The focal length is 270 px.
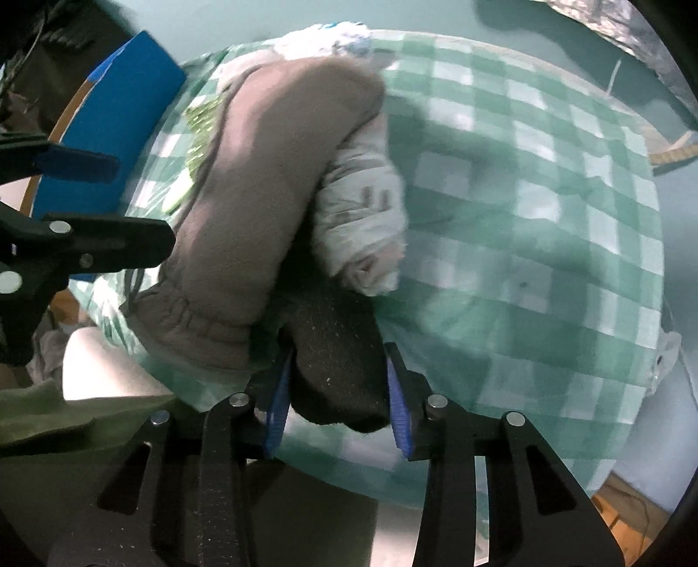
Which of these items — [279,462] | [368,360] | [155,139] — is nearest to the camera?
[368,360]

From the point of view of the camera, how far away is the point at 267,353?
0.527ft

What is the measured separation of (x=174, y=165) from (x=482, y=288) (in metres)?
0.284

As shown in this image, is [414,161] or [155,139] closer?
[414,161]

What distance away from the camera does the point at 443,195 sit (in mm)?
155

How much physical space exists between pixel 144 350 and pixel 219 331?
135 mm

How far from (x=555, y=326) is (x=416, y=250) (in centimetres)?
10.4

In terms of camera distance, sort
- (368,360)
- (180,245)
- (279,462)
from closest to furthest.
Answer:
(368,360) → (180,245) → (279,462)

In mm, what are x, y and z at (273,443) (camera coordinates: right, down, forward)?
(-19, 48, 67)

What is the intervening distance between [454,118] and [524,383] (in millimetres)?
189

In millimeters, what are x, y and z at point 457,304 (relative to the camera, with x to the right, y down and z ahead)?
(68, 12, 142)

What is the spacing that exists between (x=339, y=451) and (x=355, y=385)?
3.35 inches

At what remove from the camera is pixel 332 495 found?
13.6 cm

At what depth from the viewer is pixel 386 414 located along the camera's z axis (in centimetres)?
8.9

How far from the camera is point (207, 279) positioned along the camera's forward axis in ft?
0.372

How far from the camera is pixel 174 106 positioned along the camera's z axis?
0.789 feet

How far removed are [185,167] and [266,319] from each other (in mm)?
172

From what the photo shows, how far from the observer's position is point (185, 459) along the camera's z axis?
5.6 centimetres

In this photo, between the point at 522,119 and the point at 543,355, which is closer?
the point at 543,355

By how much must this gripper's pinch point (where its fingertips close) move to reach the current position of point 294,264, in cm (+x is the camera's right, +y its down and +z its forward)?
(-2.8, -4.7, 3.5)

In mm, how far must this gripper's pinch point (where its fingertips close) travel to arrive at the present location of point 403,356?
39

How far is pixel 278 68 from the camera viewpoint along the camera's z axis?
0.136 m

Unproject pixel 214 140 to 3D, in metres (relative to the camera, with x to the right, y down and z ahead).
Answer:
(-0.079, -0.090, 0.141)

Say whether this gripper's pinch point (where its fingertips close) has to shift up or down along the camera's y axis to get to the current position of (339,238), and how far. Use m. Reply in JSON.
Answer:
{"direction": "up", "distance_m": 0.055}

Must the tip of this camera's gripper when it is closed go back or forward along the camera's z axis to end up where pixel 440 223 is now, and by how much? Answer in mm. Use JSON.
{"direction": "forward", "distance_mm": 23}

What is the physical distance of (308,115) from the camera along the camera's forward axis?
121 mm
